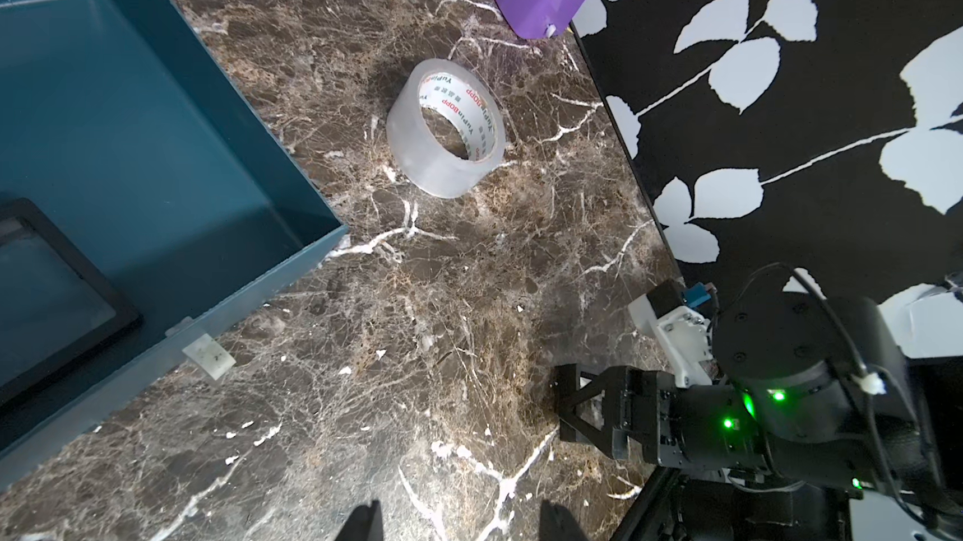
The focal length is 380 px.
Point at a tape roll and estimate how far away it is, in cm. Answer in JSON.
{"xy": [447, 90], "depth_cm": 34.4}
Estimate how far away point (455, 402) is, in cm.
30.8
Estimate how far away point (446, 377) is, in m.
0.308
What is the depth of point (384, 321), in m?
0.289
